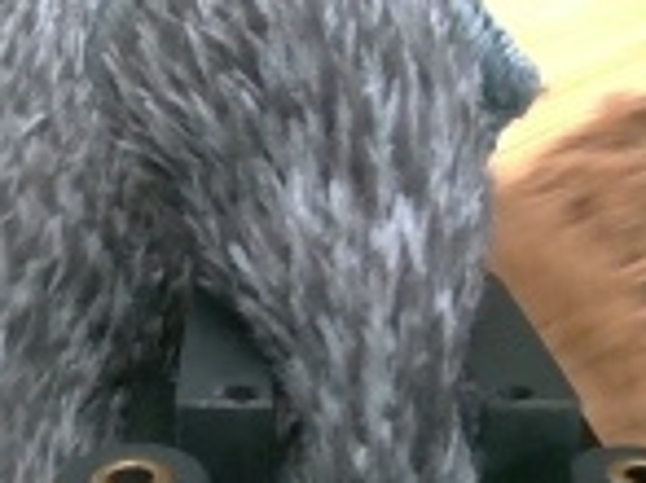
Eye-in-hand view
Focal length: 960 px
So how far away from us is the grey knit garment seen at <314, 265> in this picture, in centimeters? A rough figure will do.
about 9 centimeters

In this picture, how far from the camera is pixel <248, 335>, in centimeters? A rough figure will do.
about 9 centimeters

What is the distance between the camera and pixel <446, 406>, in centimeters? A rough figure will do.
about 8 centimeters

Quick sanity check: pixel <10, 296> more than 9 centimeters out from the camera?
yes

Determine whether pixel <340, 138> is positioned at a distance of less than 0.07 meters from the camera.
no

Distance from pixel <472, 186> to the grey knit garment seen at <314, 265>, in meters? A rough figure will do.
about 0.02 meters

